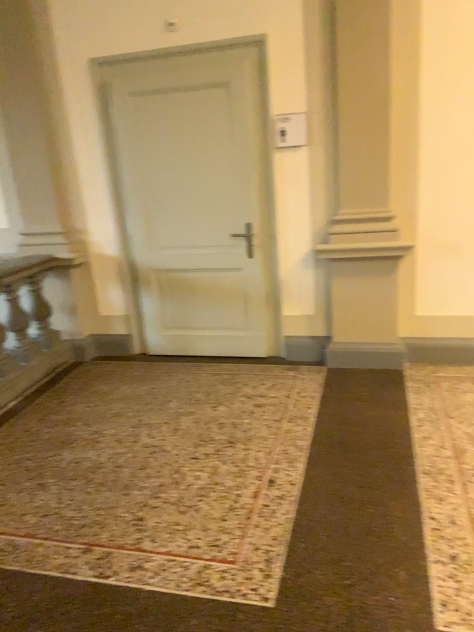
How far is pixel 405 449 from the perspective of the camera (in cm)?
273

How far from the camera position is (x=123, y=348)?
4.44 m

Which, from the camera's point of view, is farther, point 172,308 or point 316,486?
point 172,308

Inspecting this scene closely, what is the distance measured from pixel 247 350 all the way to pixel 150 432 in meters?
1.26

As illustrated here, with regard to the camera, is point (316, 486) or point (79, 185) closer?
point (316, 486)

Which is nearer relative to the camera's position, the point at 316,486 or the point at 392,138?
the point at 316,486

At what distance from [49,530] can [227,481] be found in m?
0.84

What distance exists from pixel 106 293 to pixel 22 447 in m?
1.58

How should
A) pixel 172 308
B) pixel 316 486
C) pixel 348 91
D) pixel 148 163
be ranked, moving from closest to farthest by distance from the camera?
pixel 316 486 → pixel 348 91 → pixel 148 163 → pixel 172 308

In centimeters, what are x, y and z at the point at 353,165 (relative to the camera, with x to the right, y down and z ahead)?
(79, -97, 353)

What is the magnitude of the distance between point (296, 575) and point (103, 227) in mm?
3028

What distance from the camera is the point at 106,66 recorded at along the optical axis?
12.4 ft

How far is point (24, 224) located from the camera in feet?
13.8

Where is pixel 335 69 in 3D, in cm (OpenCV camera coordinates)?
(64, -154, 337)

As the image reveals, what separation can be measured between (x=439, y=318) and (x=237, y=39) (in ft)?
7.87

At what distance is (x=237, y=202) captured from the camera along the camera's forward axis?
383cm

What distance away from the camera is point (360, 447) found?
2.79 metres

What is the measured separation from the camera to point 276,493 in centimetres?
246

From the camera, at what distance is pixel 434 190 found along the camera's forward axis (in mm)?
3502

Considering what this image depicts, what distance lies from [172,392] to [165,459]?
2.77ft

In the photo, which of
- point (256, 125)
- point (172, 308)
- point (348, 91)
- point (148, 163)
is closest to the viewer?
point (348, 91)

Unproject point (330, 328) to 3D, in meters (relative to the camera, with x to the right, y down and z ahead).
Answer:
(0.70, 0.14, 3.85)

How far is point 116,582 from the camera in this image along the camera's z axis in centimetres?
202
